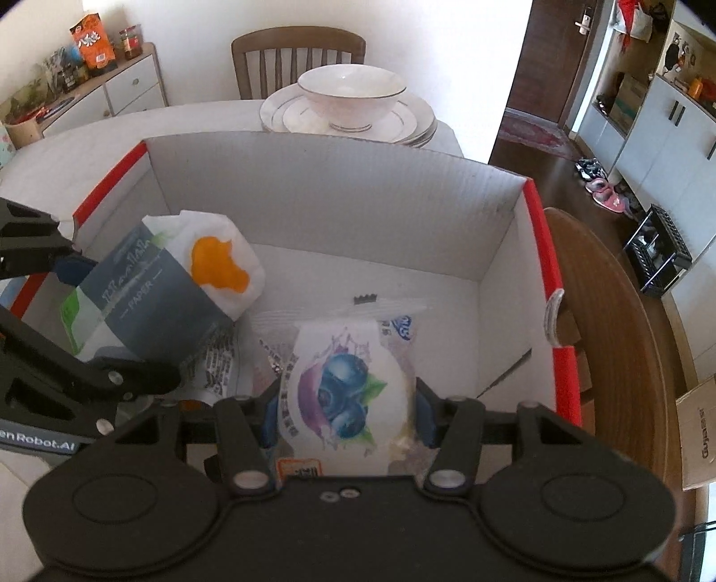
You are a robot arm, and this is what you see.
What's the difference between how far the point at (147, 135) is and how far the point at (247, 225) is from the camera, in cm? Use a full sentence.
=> The difference in camera distance, the point at (147, 135) minus the point at (247, 225), is 14.4 centimetres.
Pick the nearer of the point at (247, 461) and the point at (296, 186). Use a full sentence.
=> Comparing how far the point at (247, 461) and the point at (296, 186) are from the camera, the nearer is the point at (247, 461).
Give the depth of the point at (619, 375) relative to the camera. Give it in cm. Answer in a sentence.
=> The distance between the camera and the point at (619, 375) comes out to 21.7 centimetres.
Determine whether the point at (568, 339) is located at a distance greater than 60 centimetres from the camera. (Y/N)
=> N
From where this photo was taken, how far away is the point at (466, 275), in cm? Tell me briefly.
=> The point at (466, 275) is at a depth of 25.1 centimetres.
